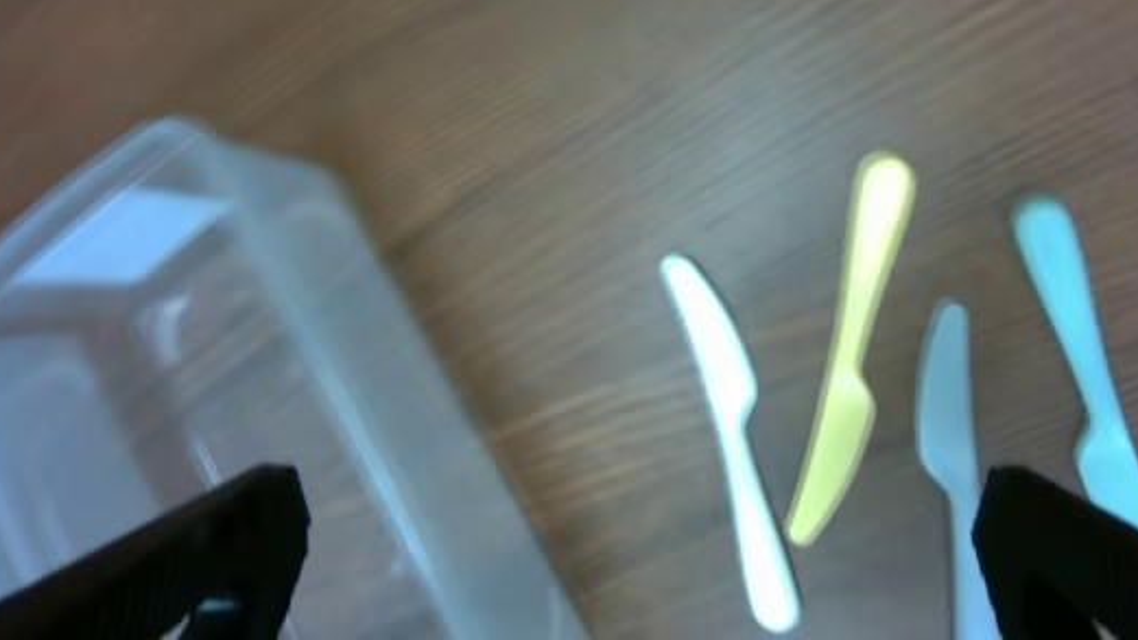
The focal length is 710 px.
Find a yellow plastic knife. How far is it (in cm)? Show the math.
Position in the image: (885, 184)
Edge pixels: (818, 535), (893, 156)
Size in pixels = sqrt((893 - 818)^2 + (535 - 156)^2) = 386 px
Real size: about 17.5 cm
Depth = focal length * real size / size in pixels = 710 * 17.5 / 386 = 32.2 cm
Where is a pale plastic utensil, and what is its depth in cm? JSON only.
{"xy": [1051, 245], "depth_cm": 29.8}
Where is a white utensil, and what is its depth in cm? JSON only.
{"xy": [944, 370], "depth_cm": 30.8}
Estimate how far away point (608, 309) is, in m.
0.348
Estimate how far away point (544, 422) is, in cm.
35.6
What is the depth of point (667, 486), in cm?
34.0
